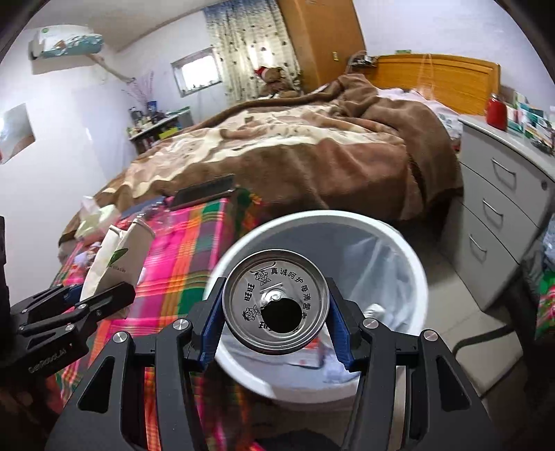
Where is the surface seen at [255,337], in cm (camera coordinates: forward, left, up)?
(8.8, 0.7, -4.8)

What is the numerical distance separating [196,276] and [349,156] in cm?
52.2

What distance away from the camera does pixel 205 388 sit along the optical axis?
0.158 meters

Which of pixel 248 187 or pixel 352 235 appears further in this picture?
pixel 248 187

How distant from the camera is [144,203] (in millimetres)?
443

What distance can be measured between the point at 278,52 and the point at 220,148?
76.79 inches

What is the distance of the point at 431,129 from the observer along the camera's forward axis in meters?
0.465

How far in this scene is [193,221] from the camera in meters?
0.368

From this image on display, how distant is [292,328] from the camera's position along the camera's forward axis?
91 millimetres

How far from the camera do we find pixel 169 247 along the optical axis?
1.071 ft

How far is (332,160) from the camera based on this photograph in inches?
22.70

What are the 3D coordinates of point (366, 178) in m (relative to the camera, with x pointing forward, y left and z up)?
(0.552, -0.270, 0.148)

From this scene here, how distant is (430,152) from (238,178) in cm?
58.6

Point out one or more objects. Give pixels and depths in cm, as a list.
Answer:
- bin (409,250): 19.9 cm
- can (276,301): 9.7 cm

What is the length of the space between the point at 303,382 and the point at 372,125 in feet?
2.658

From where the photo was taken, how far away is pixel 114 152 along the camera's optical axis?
170.9 cm

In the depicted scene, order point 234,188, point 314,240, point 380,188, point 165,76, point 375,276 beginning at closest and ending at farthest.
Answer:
point 375,276
point 314,240
point 234,188
point 380,188
point 165,76

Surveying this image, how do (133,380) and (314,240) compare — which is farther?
(314,240)
